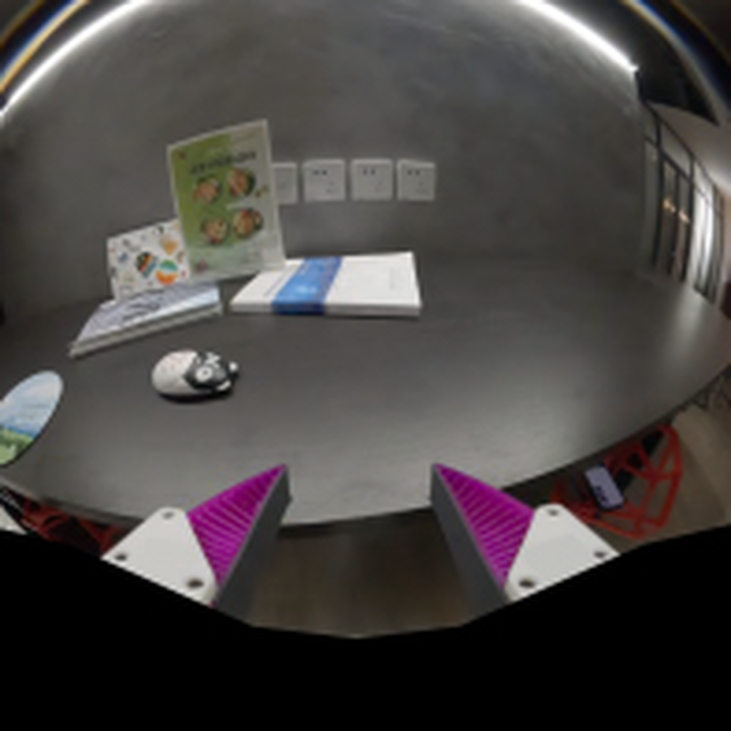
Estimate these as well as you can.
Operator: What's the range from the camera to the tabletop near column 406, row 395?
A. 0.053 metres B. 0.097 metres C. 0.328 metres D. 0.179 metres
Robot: C
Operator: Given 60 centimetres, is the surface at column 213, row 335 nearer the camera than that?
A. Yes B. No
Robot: A
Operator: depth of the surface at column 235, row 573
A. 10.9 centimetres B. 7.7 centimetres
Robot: B
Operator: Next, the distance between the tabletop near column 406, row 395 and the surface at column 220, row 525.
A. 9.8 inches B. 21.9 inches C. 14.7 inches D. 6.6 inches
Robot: A
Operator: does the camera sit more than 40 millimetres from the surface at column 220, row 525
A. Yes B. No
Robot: A
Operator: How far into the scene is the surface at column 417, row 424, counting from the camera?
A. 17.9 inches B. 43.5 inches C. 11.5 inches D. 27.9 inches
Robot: C
